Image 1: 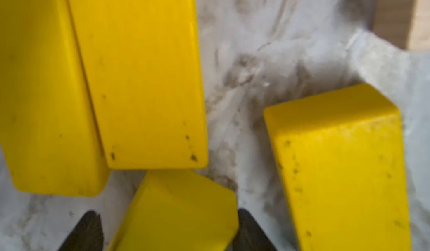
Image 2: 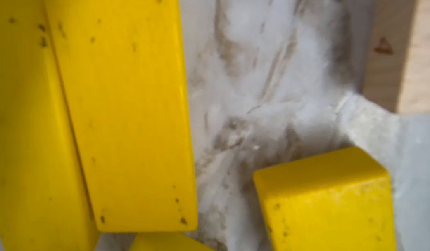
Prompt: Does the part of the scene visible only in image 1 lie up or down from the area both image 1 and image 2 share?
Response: down

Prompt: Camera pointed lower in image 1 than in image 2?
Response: yes

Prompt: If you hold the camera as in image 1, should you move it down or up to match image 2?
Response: up

